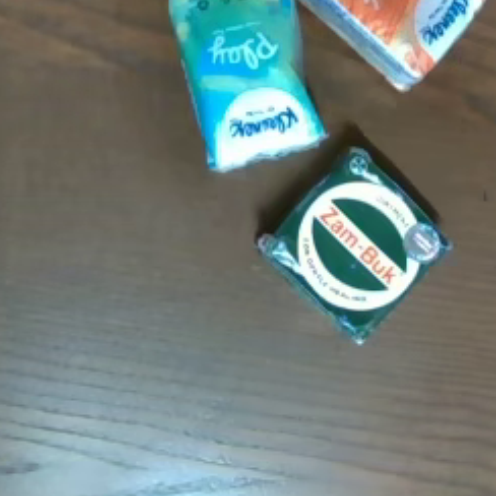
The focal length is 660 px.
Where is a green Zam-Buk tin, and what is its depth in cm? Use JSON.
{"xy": [354, 249], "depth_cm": 29.0}
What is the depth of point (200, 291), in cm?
30.6
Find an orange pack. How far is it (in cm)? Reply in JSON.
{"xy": [399, 1], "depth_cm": 28.5}
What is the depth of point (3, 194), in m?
0.29
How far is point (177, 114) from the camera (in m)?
0.30
